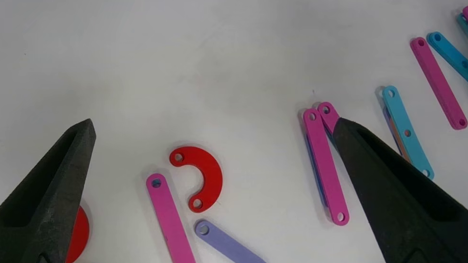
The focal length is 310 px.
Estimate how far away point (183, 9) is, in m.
0.348
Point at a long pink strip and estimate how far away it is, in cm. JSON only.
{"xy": [313, 121], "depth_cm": 33.8}
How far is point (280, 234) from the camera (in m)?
0.323
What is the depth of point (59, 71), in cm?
31.4
